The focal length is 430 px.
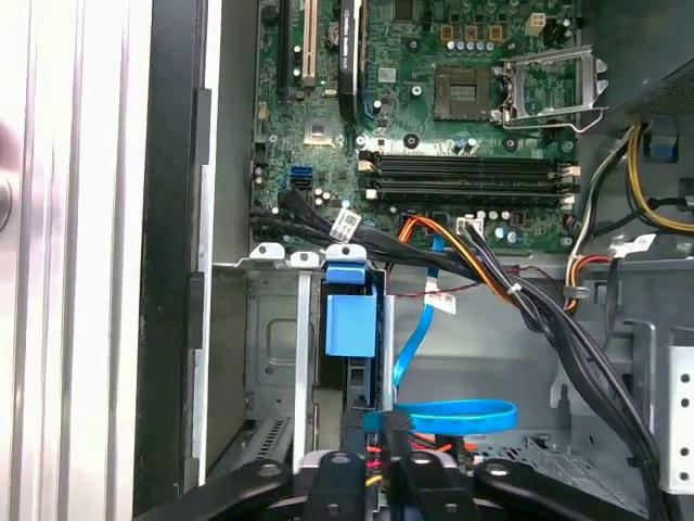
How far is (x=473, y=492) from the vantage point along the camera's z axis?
10.8 centimetres

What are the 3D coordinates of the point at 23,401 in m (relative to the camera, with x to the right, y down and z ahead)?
(-0.264, 0.111, 0.349)

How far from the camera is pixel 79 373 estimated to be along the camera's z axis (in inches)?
13.75

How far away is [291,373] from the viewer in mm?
339

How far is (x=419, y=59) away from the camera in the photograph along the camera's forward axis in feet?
1.076

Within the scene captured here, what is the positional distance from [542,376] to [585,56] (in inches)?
9.39

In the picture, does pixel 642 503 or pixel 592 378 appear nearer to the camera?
pixel 592 378

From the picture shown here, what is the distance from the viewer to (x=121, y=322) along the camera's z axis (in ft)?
1.146

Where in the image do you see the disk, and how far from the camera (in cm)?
(350,320), 18.5 cm

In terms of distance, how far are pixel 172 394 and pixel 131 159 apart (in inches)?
9.99

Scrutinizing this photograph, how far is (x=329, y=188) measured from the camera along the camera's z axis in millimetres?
327

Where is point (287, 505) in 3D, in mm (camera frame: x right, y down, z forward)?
(-13, 57, 101)

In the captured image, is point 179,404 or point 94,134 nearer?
point 179,404

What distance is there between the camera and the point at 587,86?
302 millimetres

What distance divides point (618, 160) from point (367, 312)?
248 millimetres

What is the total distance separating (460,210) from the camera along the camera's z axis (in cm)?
31.8

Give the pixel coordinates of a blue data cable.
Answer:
(450, 415)

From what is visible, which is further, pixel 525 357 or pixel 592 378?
pixel 525 357

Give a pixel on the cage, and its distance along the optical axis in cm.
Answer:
[277,357], 34.0 cm

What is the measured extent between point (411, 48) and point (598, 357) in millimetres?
252
